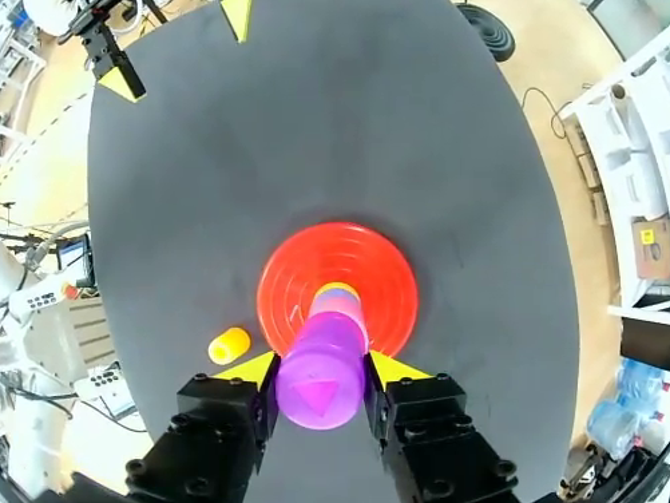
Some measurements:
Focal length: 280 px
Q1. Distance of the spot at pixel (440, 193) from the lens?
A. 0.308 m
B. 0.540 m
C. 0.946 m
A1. A

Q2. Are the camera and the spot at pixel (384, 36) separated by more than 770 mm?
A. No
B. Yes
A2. A

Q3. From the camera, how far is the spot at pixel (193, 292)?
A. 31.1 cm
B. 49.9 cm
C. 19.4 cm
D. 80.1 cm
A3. A

